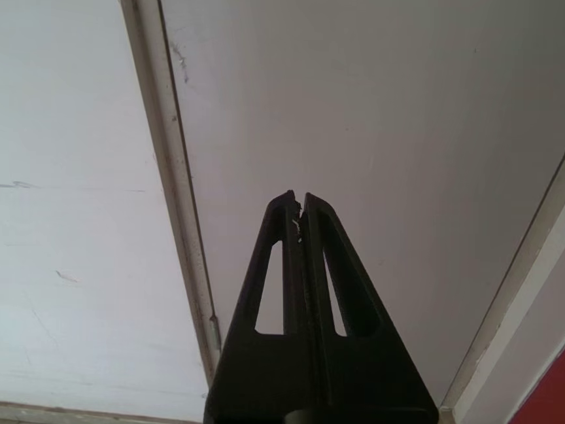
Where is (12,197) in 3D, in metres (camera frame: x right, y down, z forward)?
(-0.417, -0.023, 0.639)

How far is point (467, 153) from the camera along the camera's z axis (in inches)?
22.52

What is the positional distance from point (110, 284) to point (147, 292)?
68mm

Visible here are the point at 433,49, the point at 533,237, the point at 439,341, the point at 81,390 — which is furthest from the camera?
the point at 81,390

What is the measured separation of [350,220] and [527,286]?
0.31 m

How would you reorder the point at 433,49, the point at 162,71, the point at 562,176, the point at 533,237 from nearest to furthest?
the point at 433,49 → the point at 162,71 → the point at 562,176 → the point at 533,237

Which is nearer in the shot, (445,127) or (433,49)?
(433,49)

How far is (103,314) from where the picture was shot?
0.81 metres

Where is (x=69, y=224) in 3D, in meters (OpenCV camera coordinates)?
(-0.340, 0.020, 0.666)

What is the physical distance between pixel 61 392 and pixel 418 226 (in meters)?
0.98

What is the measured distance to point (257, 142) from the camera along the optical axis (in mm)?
585

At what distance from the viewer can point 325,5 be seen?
18.48 inches

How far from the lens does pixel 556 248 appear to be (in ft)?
2.06

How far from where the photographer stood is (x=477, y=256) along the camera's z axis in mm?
684

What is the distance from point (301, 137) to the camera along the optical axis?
574 mm

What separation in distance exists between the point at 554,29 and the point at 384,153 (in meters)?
0.22

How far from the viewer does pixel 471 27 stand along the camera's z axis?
47.4cm

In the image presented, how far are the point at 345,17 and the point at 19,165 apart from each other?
1.593ft

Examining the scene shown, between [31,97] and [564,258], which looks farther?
[564,258]

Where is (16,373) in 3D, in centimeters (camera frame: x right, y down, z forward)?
(-66.3, 40.1, 101.5)

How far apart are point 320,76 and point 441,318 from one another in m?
0.51

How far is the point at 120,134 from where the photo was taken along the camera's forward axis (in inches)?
21.80

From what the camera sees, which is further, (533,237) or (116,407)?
(116,407)
